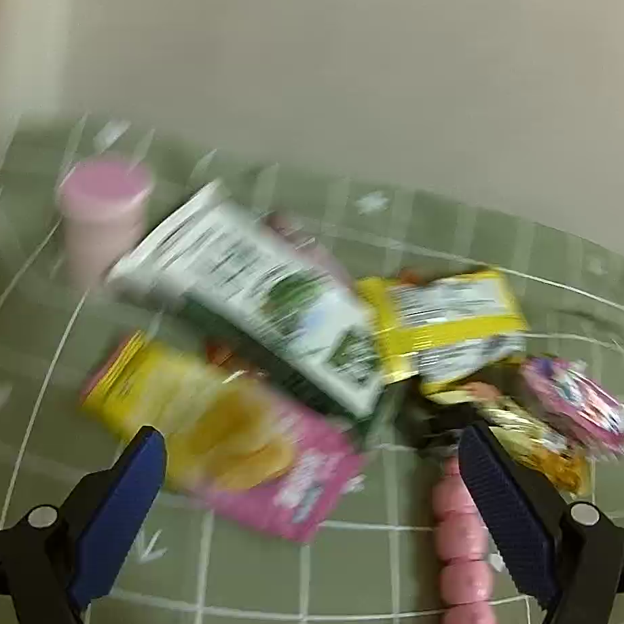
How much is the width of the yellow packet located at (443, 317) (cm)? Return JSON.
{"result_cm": 6.0}

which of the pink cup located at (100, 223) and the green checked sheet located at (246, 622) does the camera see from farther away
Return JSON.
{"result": "pink cup"}

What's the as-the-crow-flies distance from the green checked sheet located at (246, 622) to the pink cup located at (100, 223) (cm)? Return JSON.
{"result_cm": 19.9}

